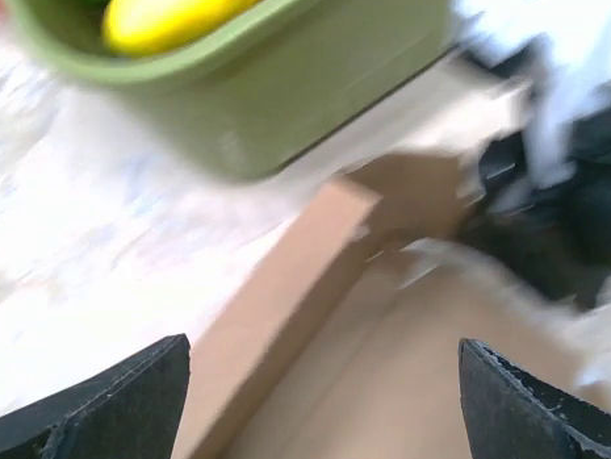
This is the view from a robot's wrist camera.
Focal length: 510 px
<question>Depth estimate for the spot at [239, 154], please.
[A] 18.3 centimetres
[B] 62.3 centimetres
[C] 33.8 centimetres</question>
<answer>[C] 33.8 centimetres</answer>
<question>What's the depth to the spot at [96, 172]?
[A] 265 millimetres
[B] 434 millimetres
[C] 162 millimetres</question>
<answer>[B] 434 millimetres</answer>
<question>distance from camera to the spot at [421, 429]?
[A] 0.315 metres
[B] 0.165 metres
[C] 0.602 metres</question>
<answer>[A] 0.315 metres</answer>
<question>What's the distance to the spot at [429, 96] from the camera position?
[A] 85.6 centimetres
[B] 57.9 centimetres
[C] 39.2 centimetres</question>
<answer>[C] 39.2 centimetres</answer>
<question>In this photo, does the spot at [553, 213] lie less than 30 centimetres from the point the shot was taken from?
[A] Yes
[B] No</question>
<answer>[A] Yes</answer>
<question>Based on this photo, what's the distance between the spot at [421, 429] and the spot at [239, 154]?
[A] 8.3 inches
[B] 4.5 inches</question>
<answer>[A] 8.3 inches</answer>
